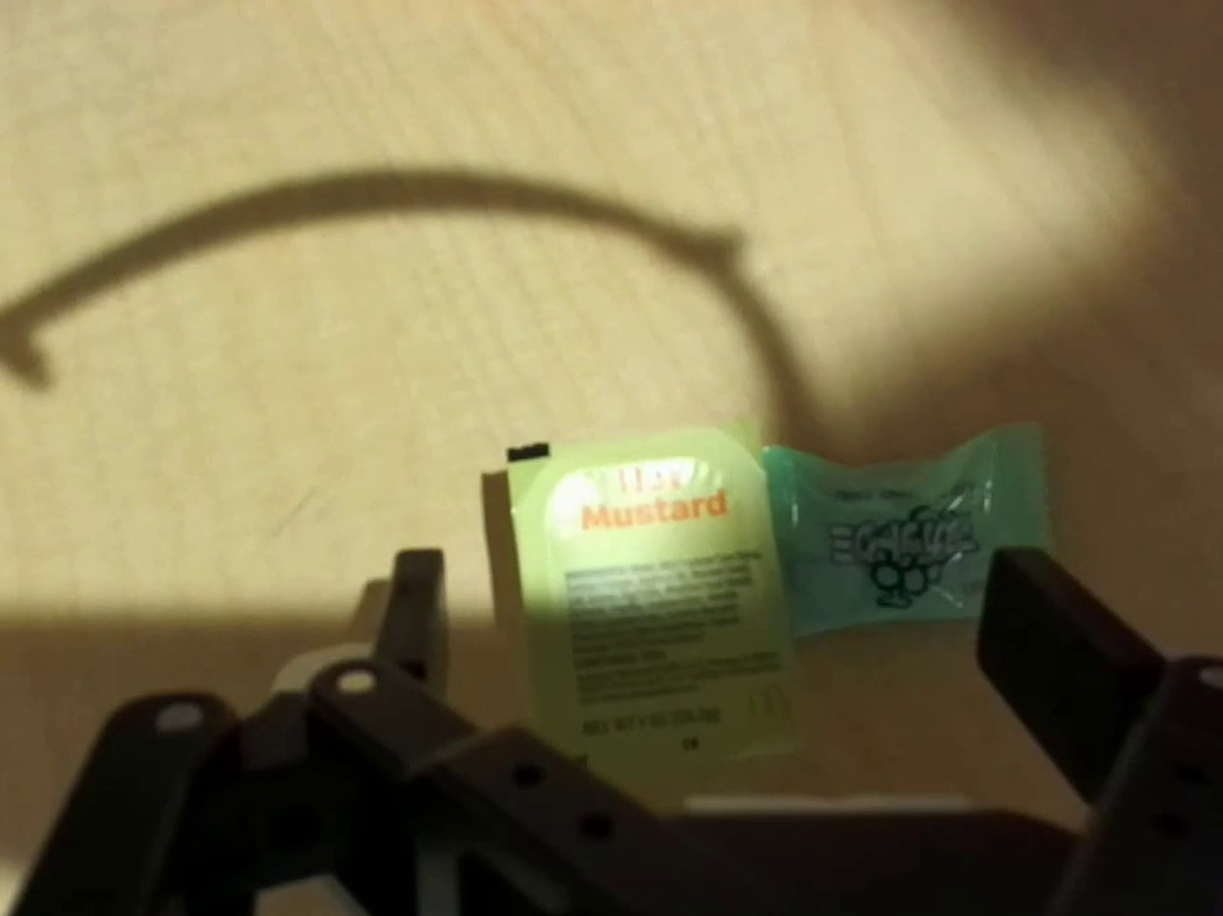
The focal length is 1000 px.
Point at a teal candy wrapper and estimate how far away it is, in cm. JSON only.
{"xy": [893, 531], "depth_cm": 19.1}
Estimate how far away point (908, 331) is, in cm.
20.8
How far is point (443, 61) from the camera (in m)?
0.223
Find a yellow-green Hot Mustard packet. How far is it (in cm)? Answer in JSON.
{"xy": [641, 513], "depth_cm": 18.0}
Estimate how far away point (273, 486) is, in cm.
20.0
